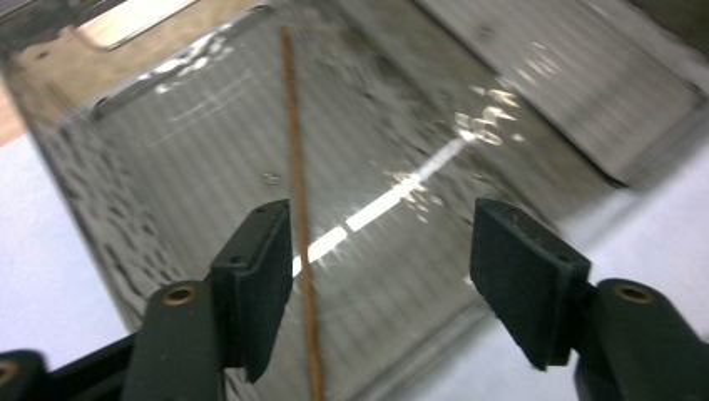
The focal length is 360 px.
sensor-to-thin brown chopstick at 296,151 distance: 24 cm
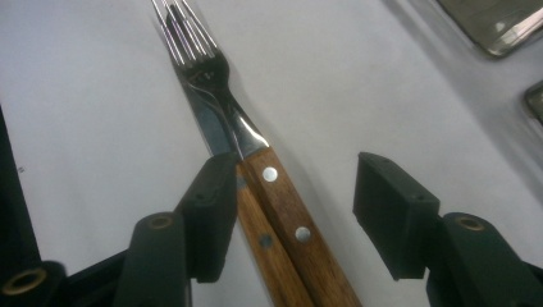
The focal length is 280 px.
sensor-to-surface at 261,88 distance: 15 cm
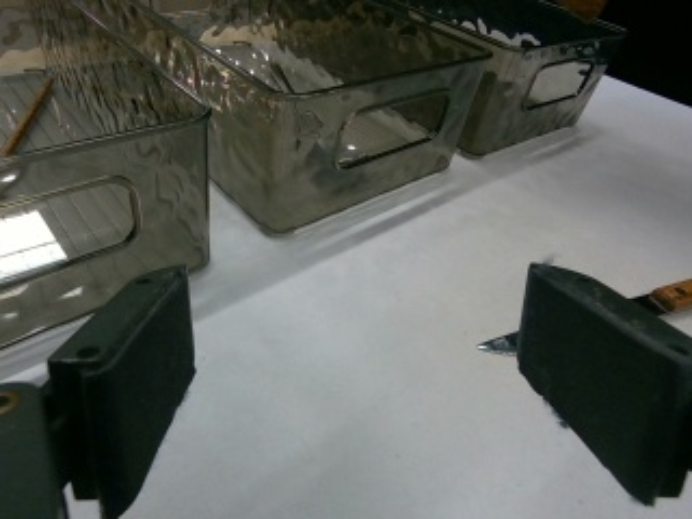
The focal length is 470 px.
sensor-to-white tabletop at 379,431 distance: 17 cm
